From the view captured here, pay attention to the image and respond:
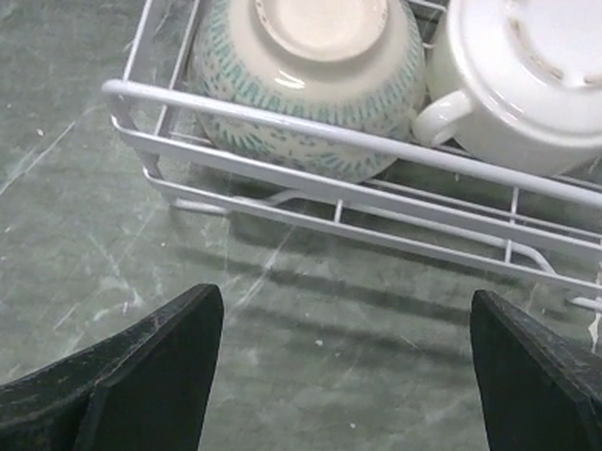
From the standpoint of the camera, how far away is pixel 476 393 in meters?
0.307

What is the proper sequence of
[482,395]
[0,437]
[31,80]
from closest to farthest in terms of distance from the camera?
[0,437]
[482,395]
[31,80]

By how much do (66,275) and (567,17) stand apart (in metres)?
0.265

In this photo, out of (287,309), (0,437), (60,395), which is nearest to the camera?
(0,437)

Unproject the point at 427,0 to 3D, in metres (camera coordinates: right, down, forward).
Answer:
(0.078, -0.138, 0.365)

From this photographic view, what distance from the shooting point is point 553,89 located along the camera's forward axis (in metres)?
0.246

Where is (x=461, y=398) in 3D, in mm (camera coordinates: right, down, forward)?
(84, 90, 306)

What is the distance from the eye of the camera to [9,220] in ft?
1.030

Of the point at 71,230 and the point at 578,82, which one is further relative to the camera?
the point at 71,230

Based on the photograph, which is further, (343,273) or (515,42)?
(343,273)

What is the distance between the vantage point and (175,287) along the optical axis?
31.1 centimetres

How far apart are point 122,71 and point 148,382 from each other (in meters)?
0.271

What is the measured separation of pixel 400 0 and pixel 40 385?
0.227 metres

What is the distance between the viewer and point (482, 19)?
0.253 metres

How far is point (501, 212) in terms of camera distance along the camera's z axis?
330 mm

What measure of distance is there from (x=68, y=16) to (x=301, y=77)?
0.580 feet

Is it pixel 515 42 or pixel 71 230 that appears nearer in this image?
pixel 515 42

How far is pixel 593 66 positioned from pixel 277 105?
0.137 metres

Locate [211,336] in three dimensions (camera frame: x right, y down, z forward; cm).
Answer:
(-2.1, 2.6, 14.5)

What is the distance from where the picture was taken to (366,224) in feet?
1.067

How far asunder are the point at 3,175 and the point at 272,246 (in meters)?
0.142

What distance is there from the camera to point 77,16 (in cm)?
34.5

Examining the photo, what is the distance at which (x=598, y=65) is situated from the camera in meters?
0.250
